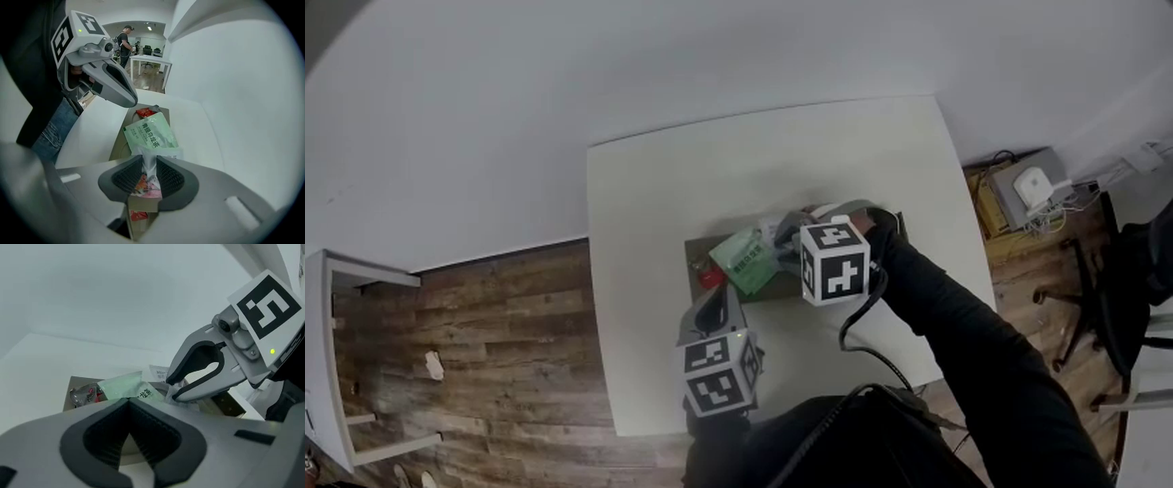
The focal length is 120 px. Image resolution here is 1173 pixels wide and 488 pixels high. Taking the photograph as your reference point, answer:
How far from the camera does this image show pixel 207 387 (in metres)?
0.158

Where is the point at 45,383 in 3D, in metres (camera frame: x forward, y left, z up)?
(0.195, 0.218, -0.048)

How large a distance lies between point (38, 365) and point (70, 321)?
7.47 inches

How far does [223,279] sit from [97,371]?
65.0cm

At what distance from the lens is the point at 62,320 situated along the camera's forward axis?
1.017 ft

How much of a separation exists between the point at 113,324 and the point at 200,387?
1.148 ft

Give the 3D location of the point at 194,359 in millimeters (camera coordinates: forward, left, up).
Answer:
(192, -66, 9)

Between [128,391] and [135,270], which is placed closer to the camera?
[128,391]

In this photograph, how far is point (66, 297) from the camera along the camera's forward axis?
0.896 ft

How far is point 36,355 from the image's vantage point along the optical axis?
22.8 centimetres

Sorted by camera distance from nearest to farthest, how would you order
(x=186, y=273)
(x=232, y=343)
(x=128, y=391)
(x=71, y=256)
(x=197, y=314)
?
(x=232, y=343)
(x=128, y=391)
(x=71, y=256)
(x=186, y=273)
(x=197, y=314)

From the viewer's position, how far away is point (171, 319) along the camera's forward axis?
18.51 inches

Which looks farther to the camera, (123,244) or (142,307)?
(142,307)

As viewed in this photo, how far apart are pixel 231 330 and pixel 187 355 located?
7.3 cm

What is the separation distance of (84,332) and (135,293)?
0.226m

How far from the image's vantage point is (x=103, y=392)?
0.487ft

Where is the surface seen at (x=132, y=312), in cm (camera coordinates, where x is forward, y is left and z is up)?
(39.2, 6.7, 18.6)

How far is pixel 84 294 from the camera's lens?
289mm

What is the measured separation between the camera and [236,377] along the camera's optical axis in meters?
0.136

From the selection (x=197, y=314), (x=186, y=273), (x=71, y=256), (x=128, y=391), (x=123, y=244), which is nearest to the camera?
(x=128, y=391)

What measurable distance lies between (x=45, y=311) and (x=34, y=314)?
0.049 m

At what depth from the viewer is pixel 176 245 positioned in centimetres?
29.7

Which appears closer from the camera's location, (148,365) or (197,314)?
(148,365)
